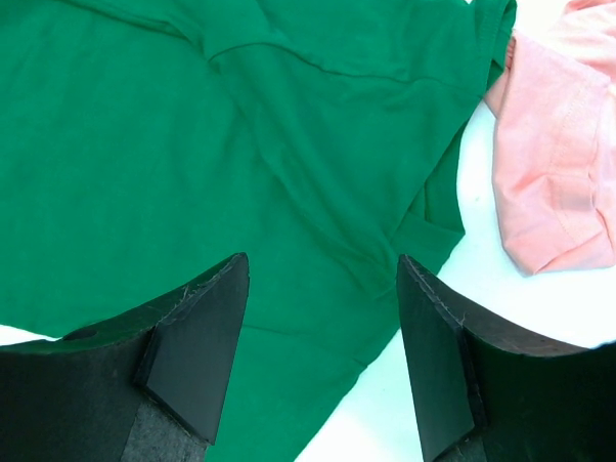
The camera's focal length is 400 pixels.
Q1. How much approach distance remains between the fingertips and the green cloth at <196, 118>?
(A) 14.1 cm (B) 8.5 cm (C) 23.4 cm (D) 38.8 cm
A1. (A)

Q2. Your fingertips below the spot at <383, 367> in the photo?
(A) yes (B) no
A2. (B)

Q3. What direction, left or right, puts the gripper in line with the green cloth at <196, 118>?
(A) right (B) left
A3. (B)

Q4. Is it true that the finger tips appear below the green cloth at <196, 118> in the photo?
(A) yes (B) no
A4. (A)

